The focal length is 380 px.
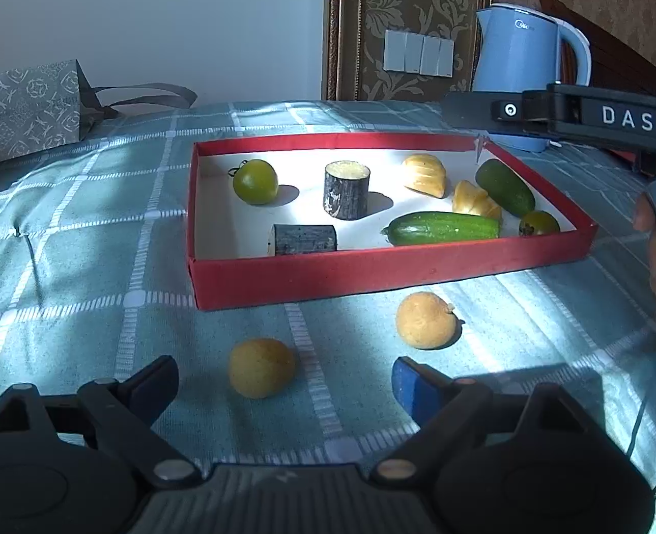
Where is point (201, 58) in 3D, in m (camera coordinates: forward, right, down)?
(0.633, -0.237, -0.411)

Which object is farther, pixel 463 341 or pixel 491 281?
pixel 491 281

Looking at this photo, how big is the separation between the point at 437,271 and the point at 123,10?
2.397 ft

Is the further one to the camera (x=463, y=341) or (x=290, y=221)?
(x=290, y=221)

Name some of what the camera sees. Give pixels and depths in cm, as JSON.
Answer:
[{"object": "green tomato", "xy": [255, 181], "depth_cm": 27.2}, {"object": "patterned paper bag", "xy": [8, 108], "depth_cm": 33.2}, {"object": "red tray", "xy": [378, 276], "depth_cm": 21.1}, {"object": "blue kettle", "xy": [521, 62], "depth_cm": 46.4}]

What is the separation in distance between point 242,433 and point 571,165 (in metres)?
0.60

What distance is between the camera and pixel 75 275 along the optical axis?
20.4 cm

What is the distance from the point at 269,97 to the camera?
71.8cm

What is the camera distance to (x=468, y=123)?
0.16 m

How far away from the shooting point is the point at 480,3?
2.156 ft

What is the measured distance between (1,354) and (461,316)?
0.26 metres

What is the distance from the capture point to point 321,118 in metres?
0.53

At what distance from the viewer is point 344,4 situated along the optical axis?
0.59 metres

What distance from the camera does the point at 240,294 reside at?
7.54 inches

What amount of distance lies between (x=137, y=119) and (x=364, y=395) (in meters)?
0.53

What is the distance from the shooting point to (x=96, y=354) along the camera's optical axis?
15.7 centimetres

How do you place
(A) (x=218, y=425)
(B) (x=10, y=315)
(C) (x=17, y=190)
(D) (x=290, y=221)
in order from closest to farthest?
(A) (x=218, y=425) < (B) (x=10, y=315) < (D) (x=290, y=221) < (C) (x=17, y=190)

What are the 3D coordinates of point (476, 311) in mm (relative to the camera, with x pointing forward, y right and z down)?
(215, 90, 26)
